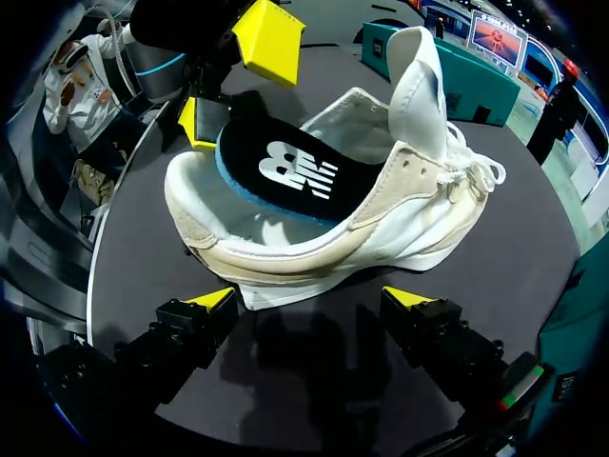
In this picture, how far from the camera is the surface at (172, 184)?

around 71 millimetres

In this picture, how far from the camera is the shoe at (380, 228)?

around 93 millimetres

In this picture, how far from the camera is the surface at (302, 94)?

around 339 millimetres

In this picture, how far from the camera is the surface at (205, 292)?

around 163 millimetres

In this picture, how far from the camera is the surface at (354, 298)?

around 154 millimetres

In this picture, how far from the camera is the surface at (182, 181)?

around 74 millimetres

